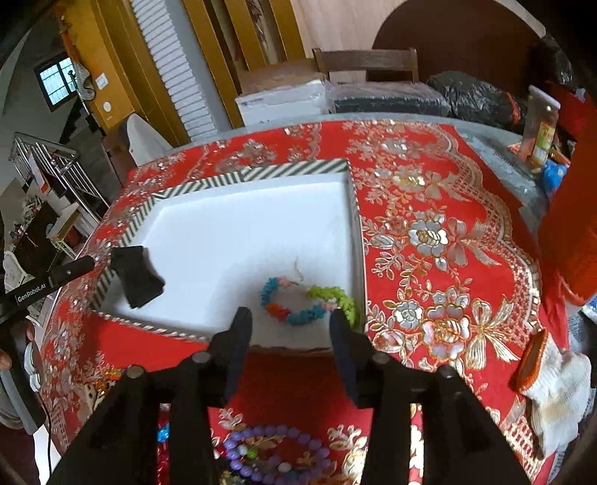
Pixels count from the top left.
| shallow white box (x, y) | (x=261, y=170) |
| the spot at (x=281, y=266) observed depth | 229mm |
